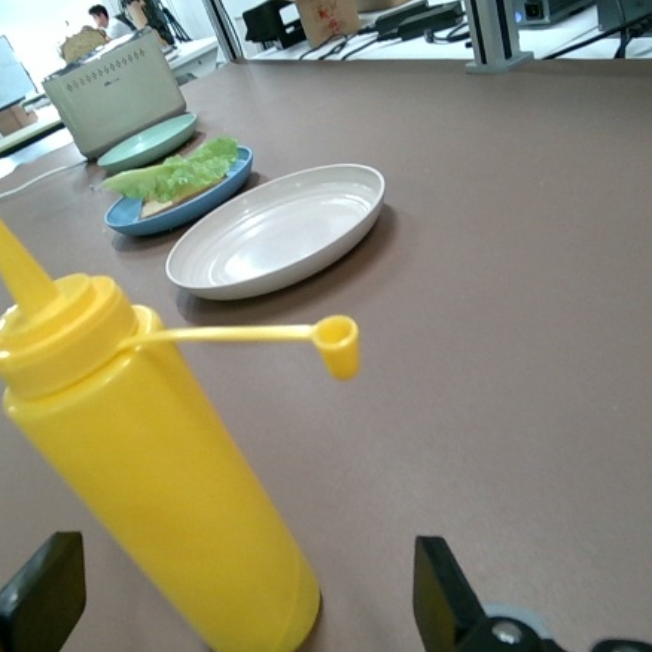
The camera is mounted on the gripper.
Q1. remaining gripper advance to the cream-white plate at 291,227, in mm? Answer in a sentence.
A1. In the pointing direction, the distance still to close between the jaws and the cream-white plate at 291,227 is 371 millimetres.

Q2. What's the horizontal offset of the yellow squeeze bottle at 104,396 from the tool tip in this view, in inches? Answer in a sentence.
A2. Compared with the fingertips, the yellow squeeze bottle at 104,396 sits off to the side by 1.4 inches left.

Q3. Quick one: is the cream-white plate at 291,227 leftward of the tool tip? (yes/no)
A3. No.

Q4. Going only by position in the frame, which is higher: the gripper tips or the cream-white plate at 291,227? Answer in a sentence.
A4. The cream-white plate at 291,227 is higher in the frame.

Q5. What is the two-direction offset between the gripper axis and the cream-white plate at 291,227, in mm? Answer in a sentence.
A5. To line the gripper up with the cream-white plate at 291,227 in its own frame, it should move 13 millimetres right and 120 millimetres up.

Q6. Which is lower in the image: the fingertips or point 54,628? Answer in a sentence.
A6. In the image, point 54,628 appears lower than the fingertips.

